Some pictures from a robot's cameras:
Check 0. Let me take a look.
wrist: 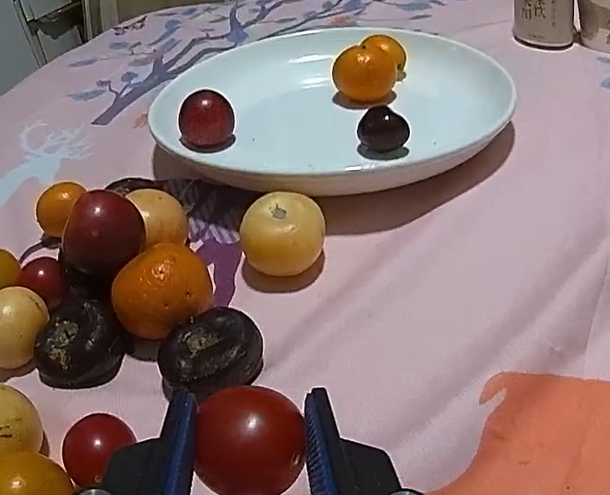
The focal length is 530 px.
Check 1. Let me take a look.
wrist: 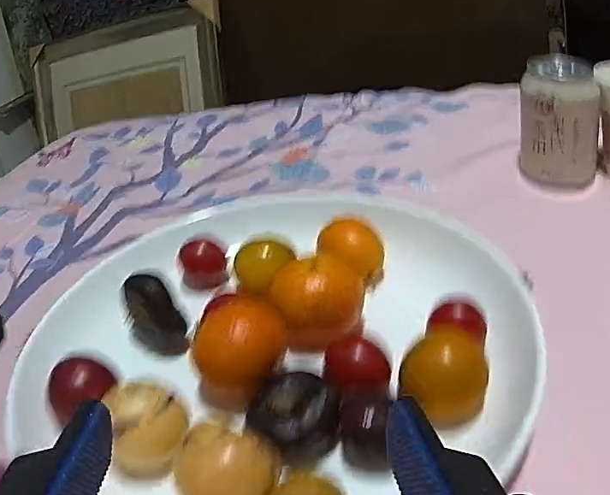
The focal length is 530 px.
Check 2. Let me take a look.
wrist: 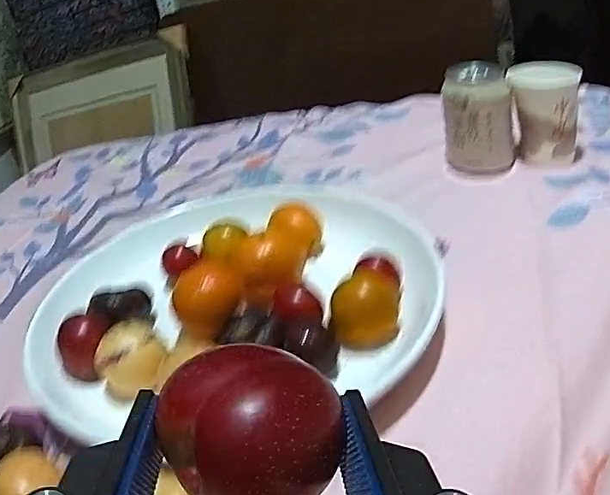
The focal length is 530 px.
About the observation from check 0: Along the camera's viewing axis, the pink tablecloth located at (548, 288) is 216 millimetres out.
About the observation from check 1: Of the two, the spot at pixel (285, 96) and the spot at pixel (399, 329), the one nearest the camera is the spot at pixel (399, 329).
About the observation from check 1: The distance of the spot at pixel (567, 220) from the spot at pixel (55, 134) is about 1522 millimetres.
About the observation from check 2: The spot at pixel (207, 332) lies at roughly 294 millimetres from the camera.
